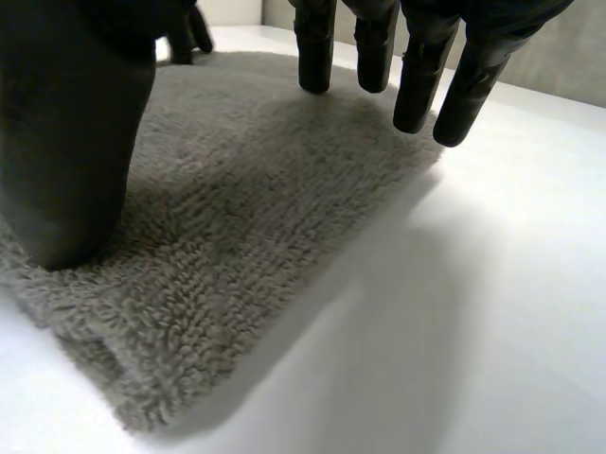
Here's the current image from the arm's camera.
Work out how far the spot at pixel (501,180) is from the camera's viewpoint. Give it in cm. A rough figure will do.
It's roughly 27 cm from the lens.
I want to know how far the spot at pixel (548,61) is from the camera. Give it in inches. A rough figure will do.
Approximately 21 in.
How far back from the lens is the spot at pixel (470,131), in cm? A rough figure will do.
Close to 34 cm.
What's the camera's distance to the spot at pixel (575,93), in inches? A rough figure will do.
Maybe 21 in.
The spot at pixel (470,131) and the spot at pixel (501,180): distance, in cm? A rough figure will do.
10 cm or so.
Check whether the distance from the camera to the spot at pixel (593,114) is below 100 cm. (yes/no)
yes
